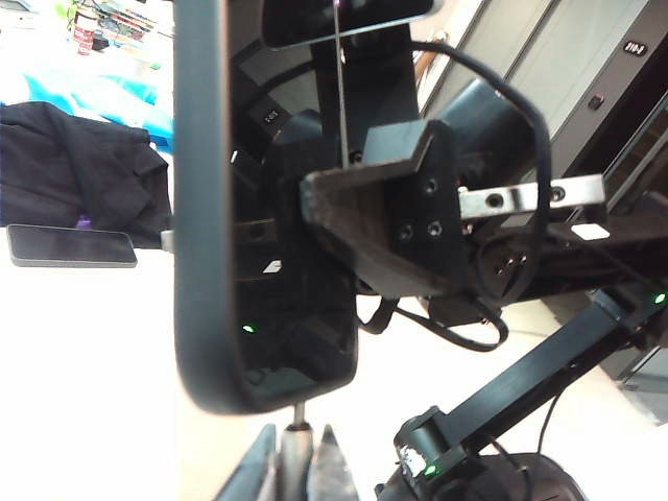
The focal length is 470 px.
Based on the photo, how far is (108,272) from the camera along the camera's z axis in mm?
683

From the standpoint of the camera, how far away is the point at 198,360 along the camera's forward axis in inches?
3.05

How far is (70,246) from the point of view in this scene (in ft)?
2.291

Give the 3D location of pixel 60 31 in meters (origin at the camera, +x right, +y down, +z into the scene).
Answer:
(-0.948, -0.738, 1.591)

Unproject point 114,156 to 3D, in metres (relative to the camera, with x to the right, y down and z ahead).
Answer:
(-0.386, -0.162, 0.804)

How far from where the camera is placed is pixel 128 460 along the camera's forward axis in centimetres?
47.2

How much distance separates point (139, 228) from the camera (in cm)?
81.0

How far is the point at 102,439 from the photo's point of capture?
478 mm

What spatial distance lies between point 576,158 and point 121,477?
476.7cm

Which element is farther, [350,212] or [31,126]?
[31,126]

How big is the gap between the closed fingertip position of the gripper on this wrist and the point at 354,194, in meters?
0.075

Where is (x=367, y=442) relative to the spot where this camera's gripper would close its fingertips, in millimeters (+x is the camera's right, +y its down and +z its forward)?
(43, 219, 548)

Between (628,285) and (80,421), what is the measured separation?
524mm

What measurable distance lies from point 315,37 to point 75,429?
0.464 metres

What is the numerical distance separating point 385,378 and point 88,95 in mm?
926

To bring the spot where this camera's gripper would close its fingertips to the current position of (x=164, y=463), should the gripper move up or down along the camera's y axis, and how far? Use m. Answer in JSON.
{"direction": "down", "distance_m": 0.178}

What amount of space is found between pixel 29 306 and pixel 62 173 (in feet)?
0.905

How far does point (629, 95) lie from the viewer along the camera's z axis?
4.147 m

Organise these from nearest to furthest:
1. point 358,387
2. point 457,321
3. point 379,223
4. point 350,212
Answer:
point 350,212 < point 379,223 < point 457,321 < point 358,387

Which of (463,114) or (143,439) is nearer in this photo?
(463,114)

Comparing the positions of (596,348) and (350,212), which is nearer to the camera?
(350,212)

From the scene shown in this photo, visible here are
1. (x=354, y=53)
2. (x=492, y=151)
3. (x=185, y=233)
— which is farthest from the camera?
(x=492, y=151)

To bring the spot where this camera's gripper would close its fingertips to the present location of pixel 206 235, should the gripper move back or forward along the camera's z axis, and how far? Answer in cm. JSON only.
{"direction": "back", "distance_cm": 1.8}

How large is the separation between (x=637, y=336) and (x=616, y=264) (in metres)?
0.082

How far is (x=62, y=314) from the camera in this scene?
0.585 m

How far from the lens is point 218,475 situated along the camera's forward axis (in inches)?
19.70

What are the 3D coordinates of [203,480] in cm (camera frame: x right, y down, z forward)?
(-14.3, 23.5, 48.8)
